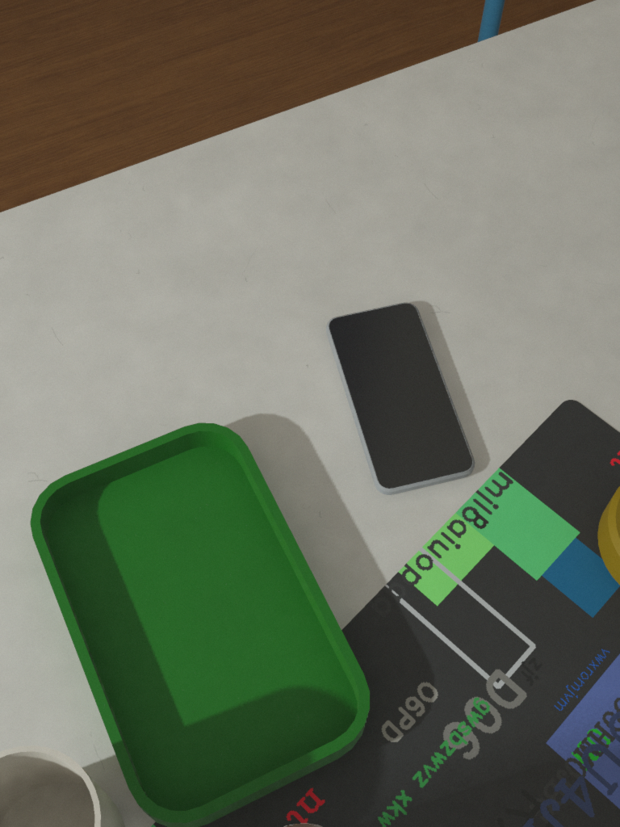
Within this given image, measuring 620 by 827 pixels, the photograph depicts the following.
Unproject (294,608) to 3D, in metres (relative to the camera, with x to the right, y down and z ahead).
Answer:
(-0.010, 0.127, 0.687)

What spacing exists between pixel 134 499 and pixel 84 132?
3.735 feet

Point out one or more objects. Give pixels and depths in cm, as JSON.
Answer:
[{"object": "tray", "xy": [198, 624], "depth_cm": 68.2}]

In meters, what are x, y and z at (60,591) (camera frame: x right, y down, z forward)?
(-0.158, 0.113, 0.668)

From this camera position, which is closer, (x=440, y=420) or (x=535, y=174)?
(x=440, y=420)

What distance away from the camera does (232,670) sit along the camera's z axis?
26.27 inches

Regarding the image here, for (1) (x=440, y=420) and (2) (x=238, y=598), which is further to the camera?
(1) (x=440, y=420)

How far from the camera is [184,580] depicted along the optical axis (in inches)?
27.41

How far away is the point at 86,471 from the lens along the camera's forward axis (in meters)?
0.709

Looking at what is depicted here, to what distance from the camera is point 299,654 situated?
67.3 cm

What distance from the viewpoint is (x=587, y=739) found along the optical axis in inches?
25.65

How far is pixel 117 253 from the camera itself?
830 millimetres

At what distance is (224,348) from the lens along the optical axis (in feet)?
2.587

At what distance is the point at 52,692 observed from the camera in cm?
66.3

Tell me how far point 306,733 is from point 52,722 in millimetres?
157

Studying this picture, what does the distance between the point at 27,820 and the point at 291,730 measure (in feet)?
0.539

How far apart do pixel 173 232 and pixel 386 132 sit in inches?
8.04

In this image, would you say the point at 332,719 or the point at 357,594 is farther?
the point at 357,594
